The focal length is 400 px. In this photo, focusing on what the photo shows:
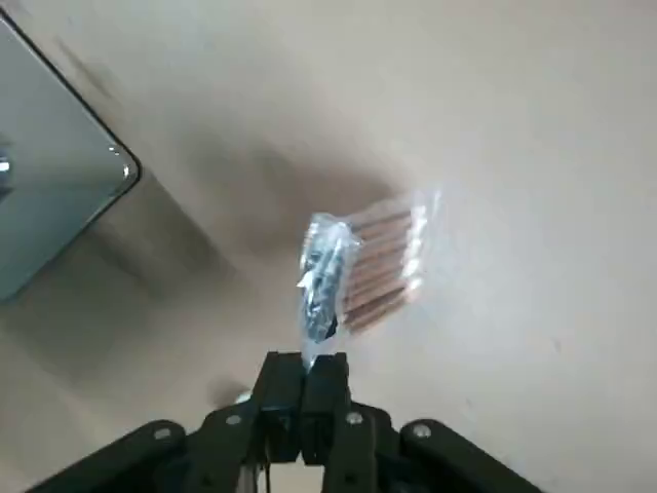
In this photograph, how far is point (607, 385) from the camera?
0.936 feet

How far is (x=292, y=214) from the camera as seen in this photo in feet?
0.88

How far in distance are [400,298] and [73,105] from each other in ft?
0.81

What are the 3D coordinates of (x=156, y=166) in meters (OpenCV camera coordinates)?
(-0.116, -0.056, 0.263)

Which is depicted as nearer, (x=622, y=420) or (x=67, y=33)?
(x=67, y=33)

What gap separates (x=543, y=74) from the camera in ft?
0.82

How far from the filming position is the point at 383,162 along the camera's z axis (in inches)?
10.28

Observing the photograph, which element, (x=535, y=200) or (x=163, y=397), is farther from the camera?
(x=163, y=397)

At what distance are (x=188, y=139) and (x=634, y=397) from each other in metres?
0.36

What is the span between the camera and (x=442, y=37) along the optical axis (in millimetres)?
248

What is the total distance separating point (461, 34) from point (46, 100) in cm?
26.5

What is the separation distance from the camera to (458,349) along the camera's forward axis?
0.28 m

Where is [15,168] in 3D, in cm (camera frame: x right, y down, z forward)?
(-20.6, -5.3, 25.7)

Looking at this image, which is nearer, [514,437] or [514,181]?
[514,181]

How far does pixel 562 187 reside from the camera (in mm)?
262

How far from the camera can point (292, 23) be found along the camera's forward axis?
247mm

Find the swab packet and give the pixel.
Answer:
[361, 269]

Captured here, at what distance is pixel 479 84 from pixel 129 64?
0.23m
